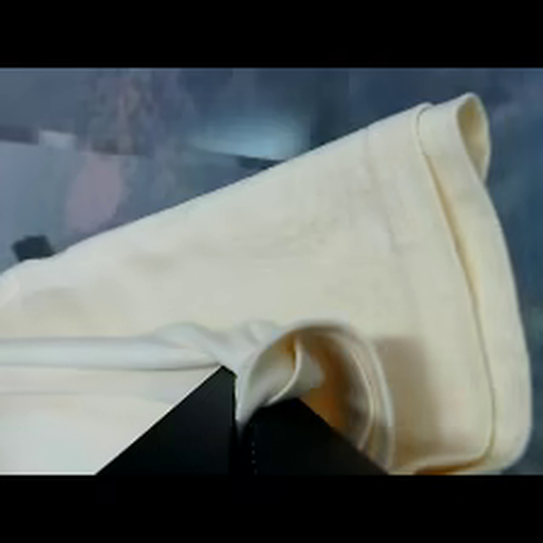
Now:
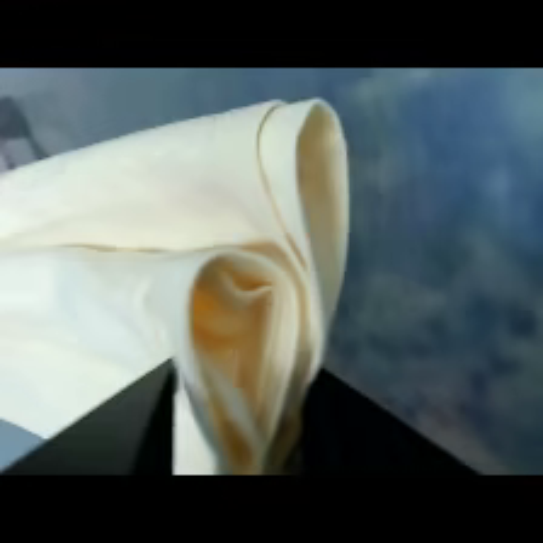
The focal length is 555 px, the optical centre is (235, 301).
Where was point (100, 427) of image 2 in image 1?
on the gripper
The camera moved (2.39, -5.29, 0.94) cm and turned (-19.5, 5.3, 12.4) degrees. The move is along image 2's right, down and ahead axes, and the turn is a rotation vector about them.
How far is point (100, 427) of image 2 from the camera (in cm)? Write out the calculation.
In image 1: it moves with the camera, so can't triangulate
Depth by eye ≈ 14.6 cm
